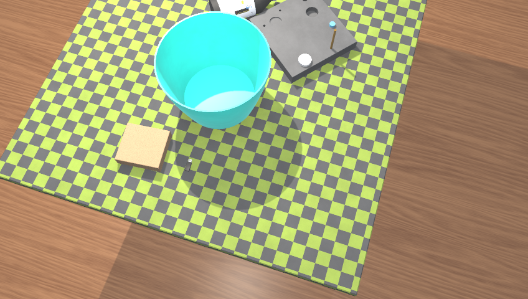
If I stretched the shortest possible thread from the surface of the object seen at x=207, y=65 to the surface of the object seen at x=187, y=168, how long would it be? 7.9 cm
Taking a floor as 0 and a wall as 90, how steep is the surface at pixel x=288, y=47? 0°
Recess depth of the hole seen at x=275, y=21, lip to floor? 0.3 cm
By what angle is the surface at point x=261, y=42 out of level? 81°
